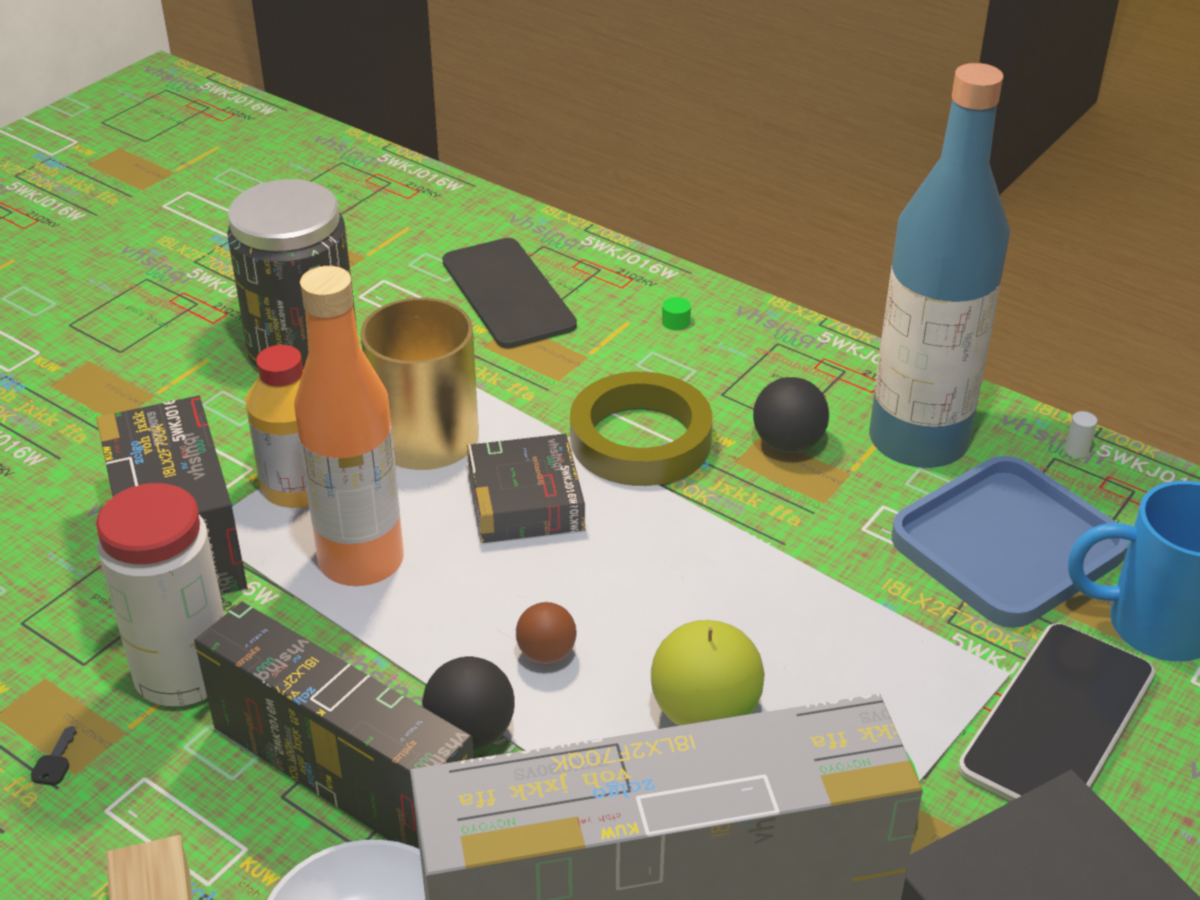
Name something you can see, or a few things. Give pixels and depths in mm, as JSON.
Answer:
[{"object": "bottle", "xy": [277, 427], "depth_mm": 1130}]

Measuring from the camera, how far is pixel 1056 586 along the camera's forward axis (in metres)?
1.102

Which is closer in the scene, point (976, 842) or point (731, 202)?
point (976, 842)

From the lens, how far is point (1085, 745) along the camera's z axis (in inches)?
39.60

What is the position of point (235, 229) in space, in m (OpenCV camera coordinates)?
(-0.272, -0.164, 1.222)

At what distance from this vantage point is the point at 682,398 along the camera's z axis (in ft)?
4.065

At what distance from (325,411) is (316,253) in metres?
0.238

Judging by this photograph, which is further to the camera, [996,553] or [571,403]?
[571,403]

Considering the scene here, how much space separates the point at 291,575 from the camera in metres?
1.126

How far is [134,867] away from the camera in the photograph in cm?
90.4

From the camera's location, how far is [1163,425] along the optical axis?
2.632 m

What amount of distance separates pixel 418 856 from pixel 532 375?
47.9 centimetres

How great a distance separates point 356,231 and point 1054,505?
656 millimetres

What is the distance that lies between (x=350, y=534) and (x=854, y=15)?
297.0 cm

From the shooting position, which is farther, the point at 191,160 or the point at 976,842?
the point at 191,160

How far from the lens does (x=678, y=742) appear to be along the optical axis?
2.169 ft

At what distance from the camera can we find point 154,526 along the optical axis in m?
0.961

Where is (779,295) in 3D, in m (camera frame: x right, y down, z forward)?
(0.318, -0.274, 2.907)
